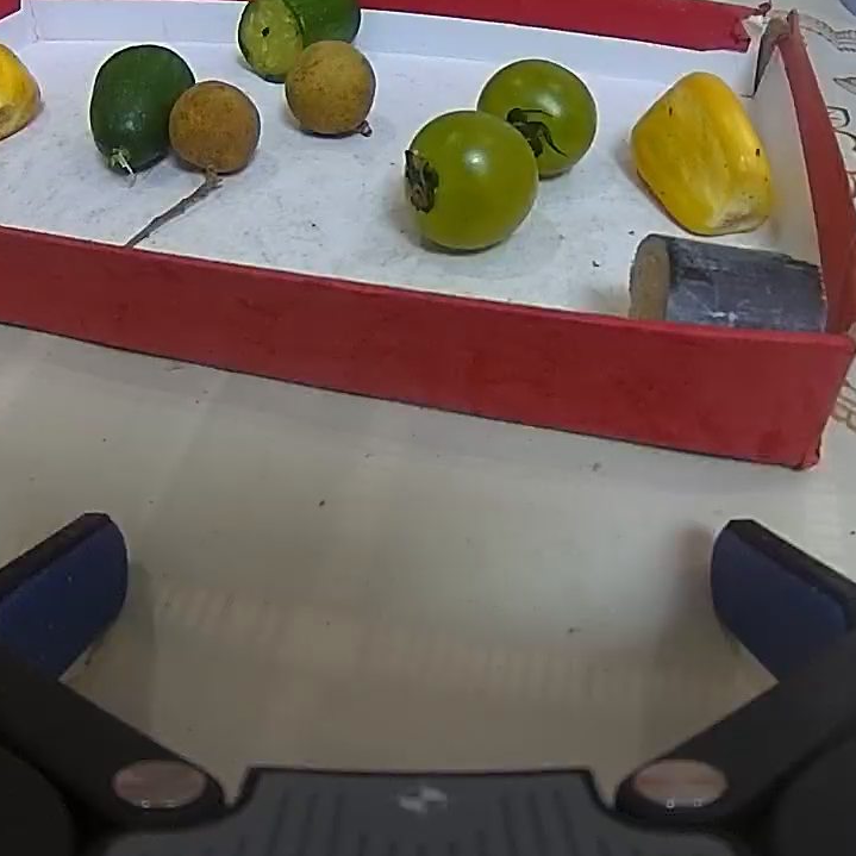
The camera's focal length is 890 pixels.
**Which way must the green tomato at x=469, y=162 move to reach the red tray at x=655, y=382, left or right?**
Right

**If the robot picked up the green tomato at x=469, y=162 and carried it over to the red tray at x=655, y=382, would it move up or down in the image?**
Down

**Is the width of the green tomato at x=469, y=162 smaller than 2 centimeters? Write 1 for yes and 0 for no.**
0

